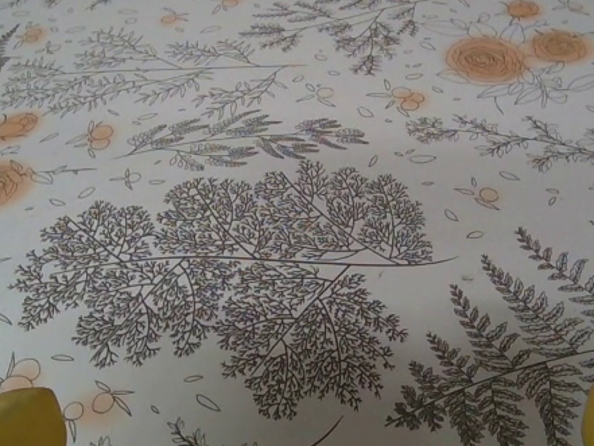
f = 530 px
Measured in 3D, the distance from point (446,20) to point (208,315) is 21.3 cm.
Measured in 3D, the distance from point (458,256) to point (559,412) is 6.1 cm.
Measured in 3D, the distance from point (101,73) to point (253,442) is 20.8 cm.
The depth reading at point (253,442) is 15.8 cm.
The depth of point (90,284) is 19.6 cm.
